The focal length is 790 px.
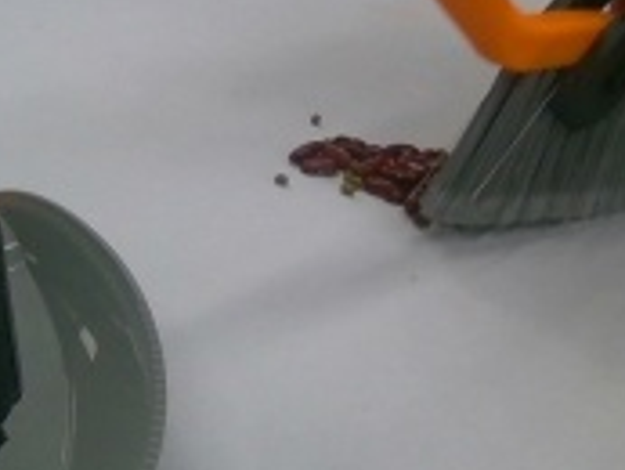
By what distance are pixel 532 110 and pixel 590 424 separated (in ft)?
0.368

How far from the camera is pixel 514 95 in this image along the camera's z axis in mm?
279

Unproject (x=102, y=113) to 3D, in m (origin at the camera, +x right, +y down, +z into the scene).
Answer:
(-0.086, -0.050, 0.322)

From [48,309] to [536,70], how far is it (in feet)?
0.588

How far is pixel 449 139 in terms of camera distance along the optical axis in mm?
360

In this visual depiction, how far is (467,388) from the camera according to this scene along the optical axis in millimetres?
241

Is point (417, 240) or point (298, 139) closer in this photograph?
point (417, 240)

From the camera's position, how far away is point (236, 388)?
8.81 inches

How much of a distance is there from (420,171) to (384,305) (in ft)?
0.274

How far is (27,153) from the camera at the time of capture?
0.951ft

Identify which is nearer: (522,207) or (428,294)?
(428,294)

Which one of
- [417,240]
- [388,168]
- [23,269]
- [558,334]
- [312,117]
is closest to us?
[23,269]

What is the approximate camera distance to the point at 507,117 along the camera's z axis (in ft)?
0.921

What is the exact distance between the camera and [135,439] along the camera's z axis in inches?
6.68

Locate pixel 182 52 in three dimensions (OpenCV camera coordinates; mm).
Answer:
(-62, -87, 377)

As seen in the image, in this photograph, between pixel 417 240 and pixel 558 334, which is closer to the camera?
pixel 558 334

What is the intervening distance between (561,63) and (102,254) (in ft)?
0.557

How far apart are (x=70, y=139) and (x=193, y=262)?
8.2cm

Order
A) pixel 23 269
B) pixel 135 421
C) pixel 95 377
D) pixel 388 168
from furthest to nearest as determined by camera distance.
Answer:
pixel 388 168 → pixel 23 269 → pixel 95 377 → pixel 135 421

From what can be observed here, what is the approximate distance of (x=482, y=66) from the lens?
432 mm

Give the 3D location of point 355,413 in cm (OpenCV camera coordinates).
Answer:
(1.3, 5.1, 22.5)

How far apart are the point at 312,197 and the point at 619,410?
0.132 metres

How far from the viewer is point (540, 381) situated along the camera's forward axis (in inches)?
9.82
